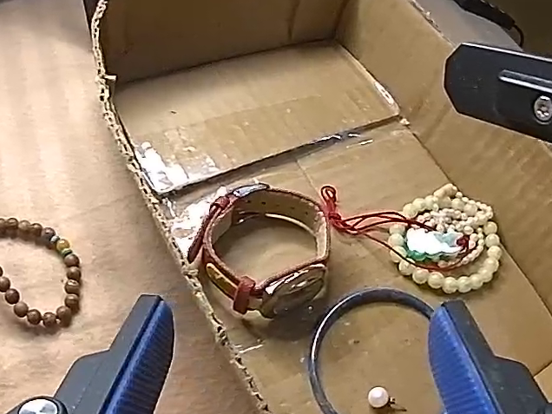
Tell me: is the cardboard box near (x=302, y=77) closer to or farther from the camera than the leather-strap watch?
farther

Would the gripper, opening to 2.7 cm, be too small for the leather-strap watch? (yes/no)
yes

On the screen, which way vertically is the leather-strap watch from the cardboard box near (x=302, y=77)? Up or down?
down

